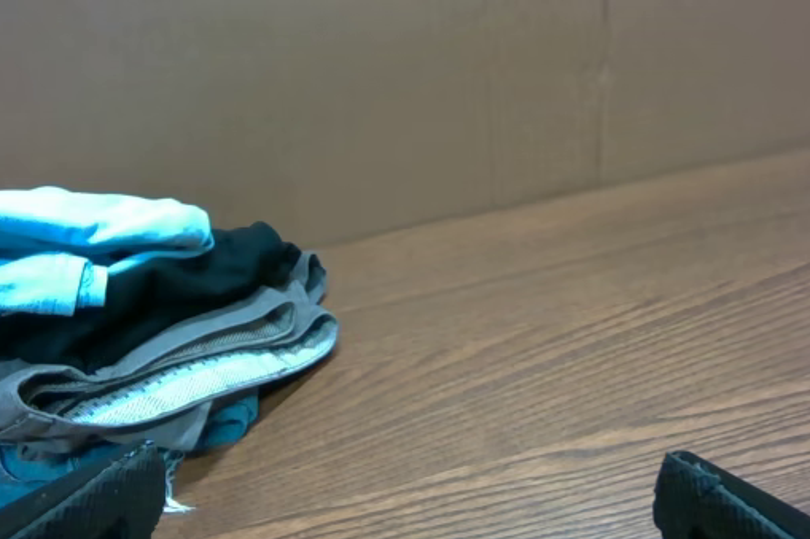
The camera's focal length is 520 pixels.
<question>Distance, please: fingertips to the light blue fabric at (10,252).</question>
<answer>Around 281 millimeters, I'd say.</answer>
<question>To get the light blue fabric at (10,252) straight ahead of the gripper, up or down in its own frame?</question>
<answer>It's down.</answer>
